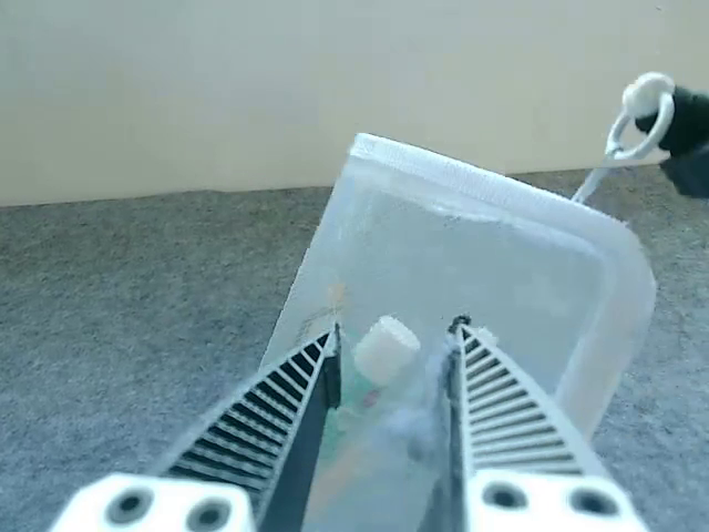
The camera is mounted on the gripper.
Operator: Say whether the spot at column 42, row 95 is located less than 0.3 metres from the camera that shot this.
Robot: no
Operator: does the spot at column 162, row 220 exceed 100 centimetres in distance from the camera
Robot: no
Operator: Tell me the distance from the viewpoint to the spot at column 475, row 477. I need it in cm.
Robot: 8.0
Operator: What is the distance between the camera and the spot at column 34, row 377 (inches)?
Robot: 12.8
